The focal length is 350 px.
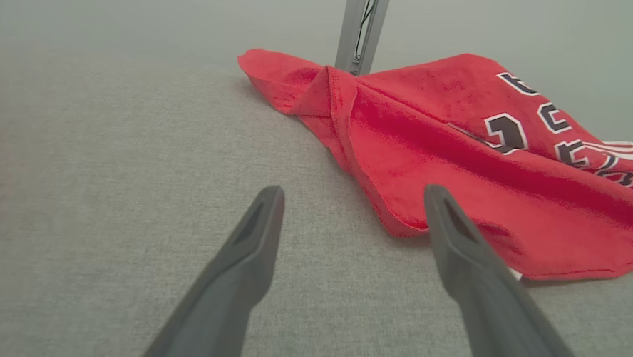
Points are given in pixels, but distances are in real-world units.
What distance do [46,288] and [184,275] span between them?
0.05 meters

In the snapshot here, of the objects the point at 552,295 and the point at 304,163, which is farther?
the point at 304,163

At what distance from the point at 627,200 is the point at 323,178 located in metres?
0.21

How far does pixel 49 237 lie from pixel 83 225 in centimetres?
1.4

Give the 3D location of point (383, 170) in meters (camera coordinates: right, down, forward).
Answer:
(0.043, -0.005, 0.227)

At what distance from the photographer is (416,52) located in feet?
2.06

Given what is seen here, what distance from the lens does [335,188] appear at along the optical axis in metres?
0.23

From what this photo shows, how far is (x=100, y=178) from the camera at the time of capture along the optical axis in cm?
20.8

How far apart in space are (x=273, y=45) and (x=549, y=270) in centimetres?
55.1

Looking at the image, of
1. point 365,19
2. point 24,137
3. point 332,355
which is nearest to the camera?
point 332,355

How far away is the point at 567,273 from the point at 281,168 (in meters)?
0.18

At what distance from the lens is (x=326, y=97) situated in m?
0.26

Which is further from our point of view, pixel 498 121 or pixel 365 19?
pixel 365 19

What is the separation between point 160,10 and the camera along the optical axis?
57.2 cm

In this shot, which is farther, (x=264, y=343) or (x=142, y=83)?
(x=142, y=83)

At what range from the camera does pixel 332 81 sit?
0.804 feet

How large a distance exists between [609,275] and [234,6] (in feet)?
1.93

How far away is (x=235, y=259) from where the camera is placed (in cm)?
7.9

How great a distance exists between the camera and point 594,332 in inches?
6.79

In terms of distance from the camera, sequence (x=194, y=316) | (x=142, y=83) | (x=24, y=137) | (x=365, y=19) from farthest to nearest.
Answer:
1. (x=365, y=19)
2. (x=142, y=83)
3. (x=24, y=137)
4. (x=194, y=316)

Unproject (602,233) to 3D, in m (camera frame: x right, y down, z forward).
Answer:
(0.192, 0.038, 0.220)

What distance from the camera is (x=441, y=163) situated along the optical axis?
0.24 metres

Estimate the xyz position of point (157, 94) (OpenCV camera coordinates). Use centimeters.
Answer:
(-12.5, -6.7, 29.1)
